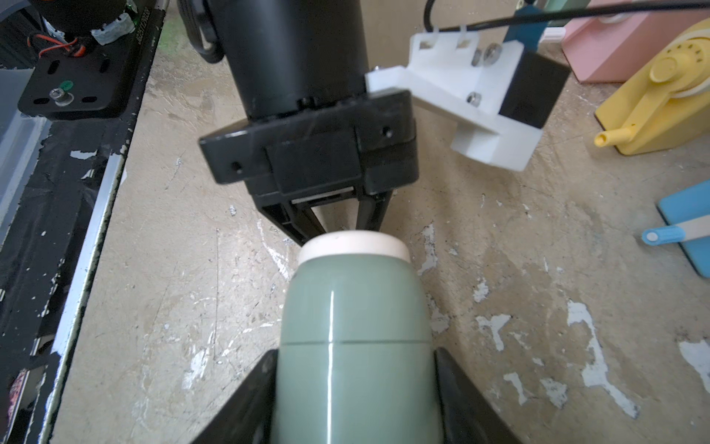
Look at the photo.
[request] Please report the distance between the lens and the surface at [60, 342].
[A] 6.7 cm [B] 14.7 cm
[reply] B
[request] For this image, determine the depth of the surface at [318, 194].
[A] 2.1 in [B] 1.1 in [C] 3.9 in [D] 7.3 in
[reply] C
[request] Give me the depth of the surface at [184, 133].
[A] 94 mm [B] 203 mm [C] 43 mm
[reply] B
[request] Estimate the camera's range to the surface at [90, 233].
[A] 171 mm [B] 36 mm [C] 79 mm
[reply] A
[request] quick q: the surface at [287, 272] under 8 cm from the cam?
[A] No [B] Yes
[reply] A
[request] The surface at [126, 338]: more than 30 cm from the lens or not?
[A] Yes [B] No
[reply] B
